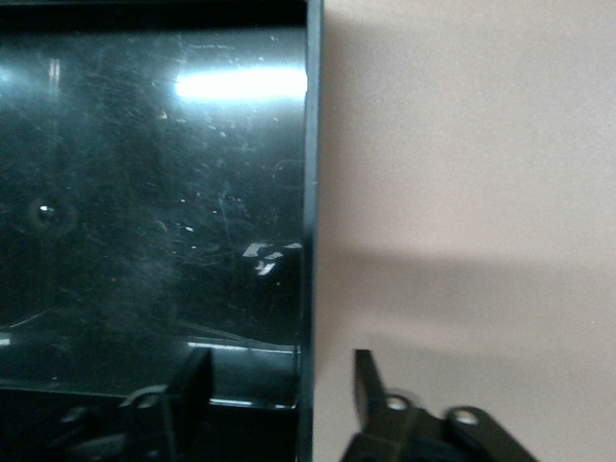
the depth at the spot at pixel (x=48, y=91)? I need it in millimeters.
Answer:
approx. 200 millimeters
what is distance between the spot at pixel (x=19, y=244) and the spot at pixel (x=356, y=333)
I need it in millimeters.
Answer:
approx. 199 millimeters
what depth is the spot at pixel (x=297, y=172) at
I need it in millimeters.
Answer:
approx. 194 millimeters
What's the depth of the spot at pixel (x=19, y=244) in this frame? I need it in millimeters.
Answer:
approx. 213 millimeters
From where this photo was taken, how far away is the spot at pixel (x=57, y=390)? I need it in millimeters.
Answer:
approx. 222 millimeters
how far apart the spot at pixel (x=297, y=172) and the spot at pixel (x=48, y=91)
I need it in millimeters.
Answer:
approx. 143 millimeters
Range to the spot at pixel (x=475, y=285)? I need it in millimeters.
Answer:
approx. 194 millimeters
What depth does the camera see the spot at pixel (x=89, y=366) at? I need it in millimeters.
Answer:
approx. 219 millimeters
